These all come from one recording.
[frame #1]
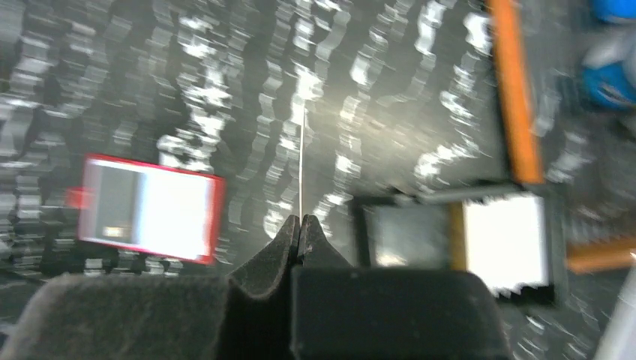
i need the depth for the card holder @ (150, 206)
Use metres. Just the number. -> 0.367
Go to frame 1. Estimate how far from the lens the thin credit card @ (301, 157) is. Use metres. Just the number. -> 0.358
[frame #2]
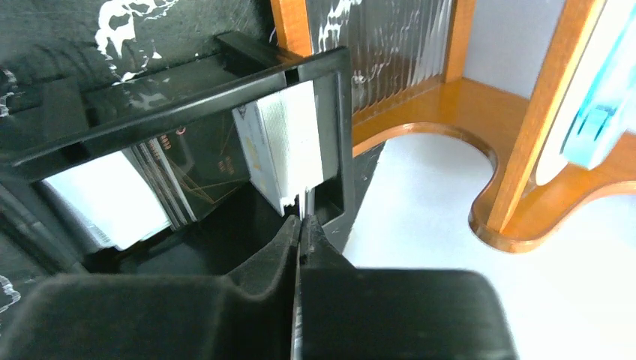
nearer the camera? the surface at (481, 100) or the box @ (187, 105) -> box @ (187, 105)
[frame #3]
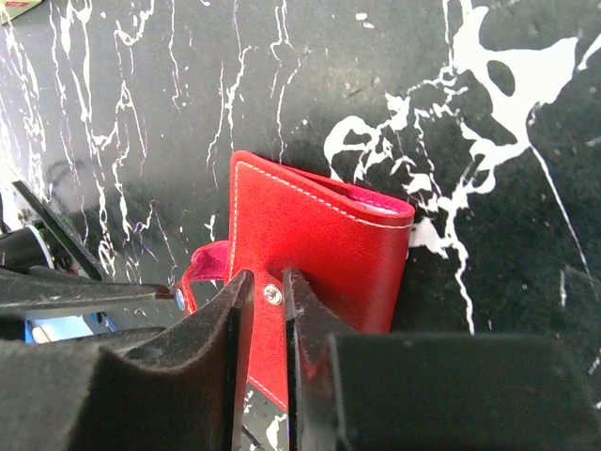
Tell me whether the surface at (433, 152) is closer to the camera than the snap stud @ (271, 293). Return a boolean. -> True
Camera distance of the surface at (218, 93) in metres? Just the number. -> 0.169
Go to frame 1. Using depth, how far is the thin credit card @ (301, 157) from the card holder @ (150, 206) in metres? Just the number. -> 0.181
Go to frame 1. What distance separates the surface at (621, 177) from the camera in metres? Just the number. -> 0.333
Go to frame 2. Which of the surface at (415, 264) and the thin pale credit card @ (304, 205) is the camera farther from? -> surface at (415, 264)
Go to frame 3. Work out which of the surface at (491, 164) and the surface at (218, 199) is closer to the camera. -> surface at (491, 164)
